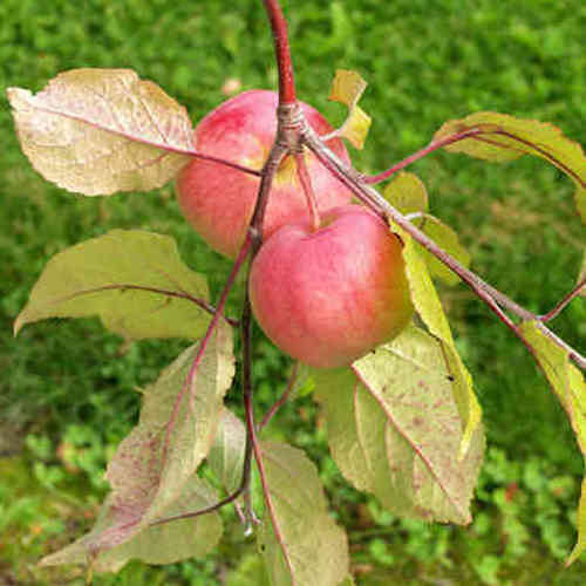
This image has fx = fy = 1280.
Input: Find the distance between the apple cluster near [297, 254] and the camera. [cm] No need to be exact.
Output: 48 cm or so.
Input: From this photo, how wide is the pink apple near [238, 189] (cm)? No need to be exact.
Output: Looks like 7 cm.
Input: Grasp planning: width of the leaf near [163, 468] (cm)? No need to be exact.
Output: Approximately 5 cm.
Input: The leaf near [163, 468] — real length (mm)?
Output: That's around 109 mm.
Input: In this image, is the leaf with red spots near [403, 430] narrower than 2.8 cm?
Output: No.
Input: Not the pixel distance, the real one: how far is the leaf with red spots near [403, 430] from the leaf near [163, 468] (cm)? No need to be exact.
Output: Around 11 cm, point to point.
